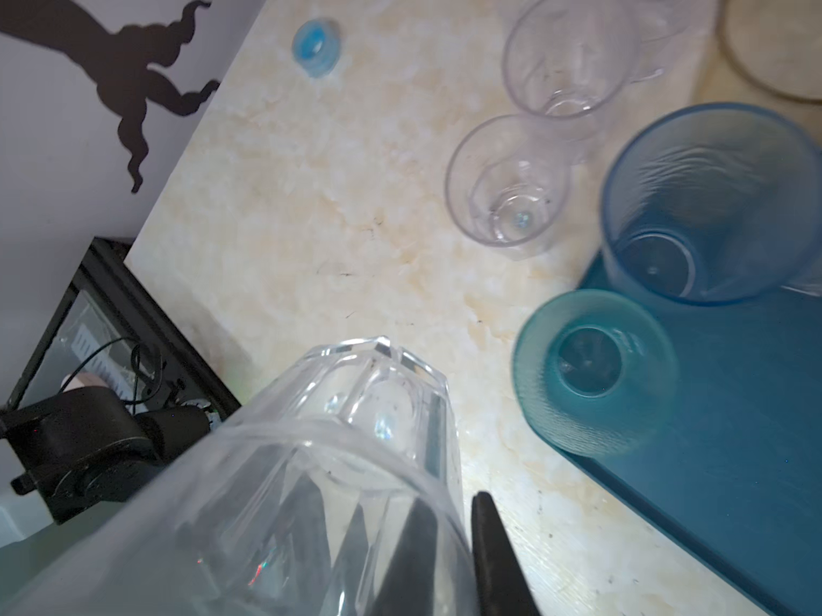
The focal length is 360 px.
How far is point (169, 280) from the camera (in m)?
0.444
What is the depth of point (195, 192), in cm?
44.2
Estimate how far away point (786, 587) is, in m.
0.241
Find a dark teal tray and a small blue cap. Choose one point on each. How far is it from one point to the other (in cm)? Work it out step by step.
Dark teal tray: at (809, 473), depth ≈ 24.1 cm
Small blue cap: at (314, 48), depth ≈ 40.1 cm
Gap across the image ≈ 53.8 cm
Depth gap = 40.1 - 24.1 = 16.0 cm
Distance = √(gap across the image² + depth gap²) = √(53.8² + 16.0²) = 56.1 cm
